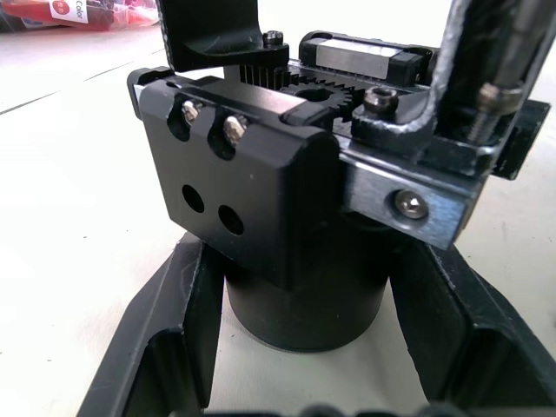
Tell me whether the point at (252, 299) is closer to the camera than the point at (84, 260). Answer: Yes.
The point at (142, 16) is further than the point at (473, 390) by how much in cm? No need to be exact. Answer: 31 cm.
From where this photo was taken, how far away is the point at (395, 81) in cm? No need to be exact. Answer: 7 cm.
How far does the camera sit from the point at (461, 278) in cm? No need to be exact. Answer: 6 cm.
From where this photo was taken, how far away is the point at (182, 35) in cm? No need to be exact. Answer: 7 cm.
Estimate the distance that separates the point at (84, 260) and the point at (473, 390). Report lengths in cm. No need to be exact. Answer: 12 cm.
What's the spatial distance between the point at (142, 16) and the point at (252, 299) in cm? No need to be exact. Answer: 40 cm.
